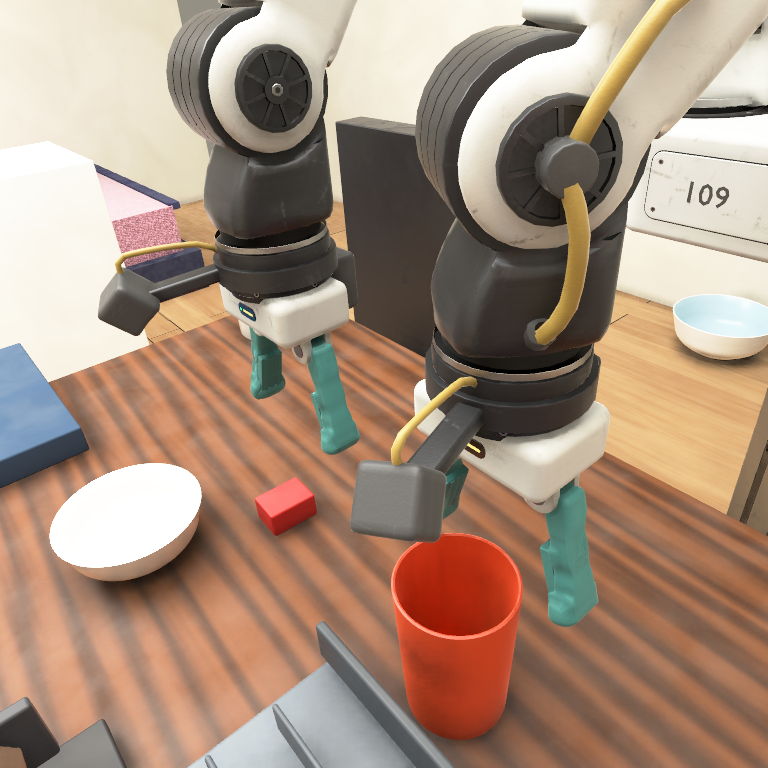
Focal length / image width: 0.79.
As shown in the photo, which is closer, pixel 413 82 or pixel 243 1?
pixel 243 1

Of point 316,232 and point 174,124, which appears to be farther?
point 174,124

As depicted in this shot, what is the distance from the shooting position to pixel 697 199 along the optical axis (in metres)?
0.44

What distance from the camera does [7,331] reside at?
1625mm

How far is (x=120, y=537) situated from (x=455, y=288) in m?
0.39

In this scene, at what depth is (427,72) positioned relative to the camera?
288.2cm

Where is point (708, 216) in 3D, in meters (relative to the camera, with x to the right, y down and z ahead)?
(0.229, -0.118, 0.435)

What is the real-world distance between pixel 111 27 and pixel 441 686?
403.1 centimetres

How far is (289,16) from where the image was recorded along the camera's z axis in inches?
10.82

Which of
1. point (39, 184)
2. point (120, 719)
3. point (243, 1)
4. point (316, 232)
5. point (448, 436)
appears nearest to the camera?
point (448, 436)

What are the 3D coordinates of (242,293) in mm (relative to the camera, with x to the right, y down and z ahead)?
(-77, -49, 336)

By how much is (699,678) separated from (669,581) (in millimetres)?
72

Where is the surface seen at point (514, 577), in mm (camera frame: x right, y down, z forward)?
(69, 103, 327)

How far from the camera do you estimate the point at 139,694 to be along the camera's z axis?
0.39 meters

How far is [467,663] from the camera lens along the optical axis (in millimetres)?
305

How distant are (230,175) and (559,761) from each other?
1.174 feet

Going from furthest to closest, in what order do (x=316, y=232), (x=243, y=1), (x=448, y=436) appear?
(x=316, y=232)
(x=243, y=1)
(x=448, y=436)

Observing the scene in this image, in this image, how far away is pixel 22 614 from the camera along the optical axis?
0.44 m

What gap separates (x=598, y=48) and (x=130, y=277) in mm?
251

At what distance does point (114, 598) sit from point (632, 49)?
1.509ft

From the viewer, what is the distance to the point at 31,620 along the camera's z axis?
0.44 metres

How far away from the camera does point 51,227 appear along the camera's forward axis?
1.60 metres

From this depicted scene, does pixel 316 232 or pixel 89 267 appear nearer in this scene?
pixel 316 232
